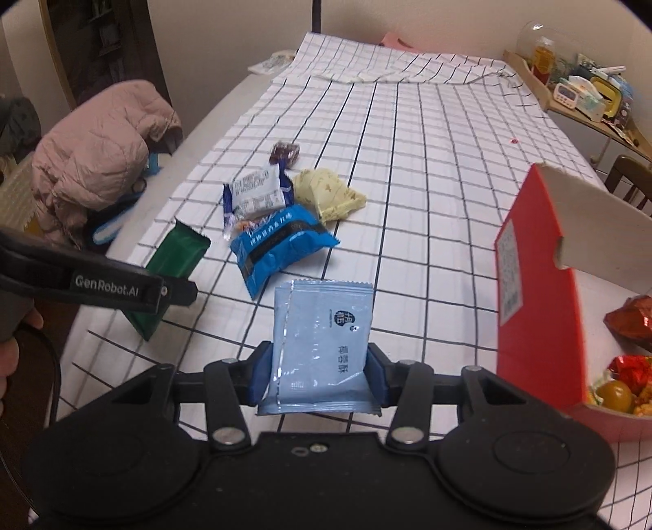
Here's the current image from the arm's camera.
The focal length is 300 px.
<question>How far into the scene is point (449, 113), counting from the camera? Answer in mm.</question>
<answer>491 mm</answer>
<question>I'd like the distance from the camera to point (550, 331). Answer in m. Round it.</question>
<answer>0.15 m</answer>
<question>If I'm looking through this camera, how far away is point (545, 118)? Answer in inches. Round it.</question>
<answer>21 in</answer>
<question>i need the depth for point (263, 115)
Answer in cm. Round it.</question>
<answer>48 cm</answer>
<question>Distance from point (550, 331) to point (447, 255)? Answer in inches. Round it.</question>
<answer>6 in</answer>
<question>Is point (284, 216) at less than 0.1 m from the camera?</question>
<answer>no</answer>
